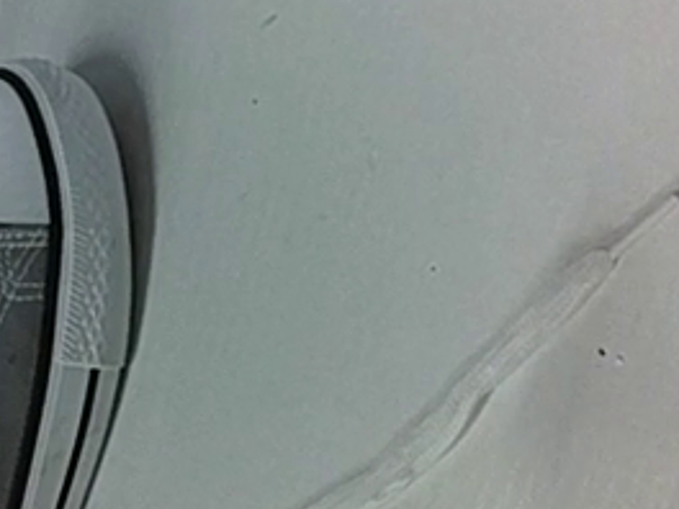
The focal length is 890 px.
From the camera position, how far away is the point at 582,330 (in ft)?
0.565

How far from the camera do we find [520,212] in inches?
7.30

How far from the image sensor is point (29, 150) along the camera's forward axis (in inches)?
9.71

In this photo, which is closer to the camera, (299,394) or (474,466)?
(474,466)

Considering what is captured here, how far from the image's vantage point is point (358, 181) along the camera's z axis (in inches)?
8.47

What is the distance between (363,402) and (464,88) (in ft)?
0.247

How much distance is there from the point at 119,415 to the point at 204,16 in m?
0.124

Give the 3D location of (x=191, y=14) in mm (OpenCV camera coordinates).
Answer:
(-46, -76, 269)

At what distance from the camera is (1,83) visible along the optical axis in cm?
25.9

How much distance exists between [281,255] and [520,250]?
0.068 metres

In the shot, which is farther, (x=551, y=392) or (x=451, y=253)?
(x=451, y=253)

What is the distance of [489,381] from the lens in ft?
0.602

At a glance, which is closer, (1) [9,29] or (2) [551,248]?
(2) [551,248]

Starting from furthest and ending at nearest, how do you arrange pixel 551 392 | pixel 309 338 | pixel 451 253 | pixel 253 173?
1. pixel 253 173
2. pixel 309 338
3. pixel 451 253
4. pixel 551 392

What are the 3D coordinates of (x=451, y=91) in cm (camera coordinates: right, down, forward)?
(2.6, -3.7, 20.2)

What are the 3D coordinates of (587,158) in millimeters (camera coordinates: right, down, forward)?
(51, -19, 178)

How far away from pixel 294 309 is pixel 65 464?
0.288 ft

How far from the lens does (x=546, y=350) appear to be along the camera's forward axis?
176 millimetres

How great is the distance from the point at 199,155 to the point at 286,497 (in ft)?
0.334

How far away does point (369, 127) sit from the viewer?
216 millimetres

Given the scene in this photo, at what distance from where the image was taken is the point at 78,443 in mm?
248

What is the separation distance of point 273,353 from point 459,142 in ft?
0.231

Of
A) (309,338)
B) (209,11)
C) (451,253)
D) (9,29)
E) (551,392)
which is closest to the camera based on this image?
(551,392)
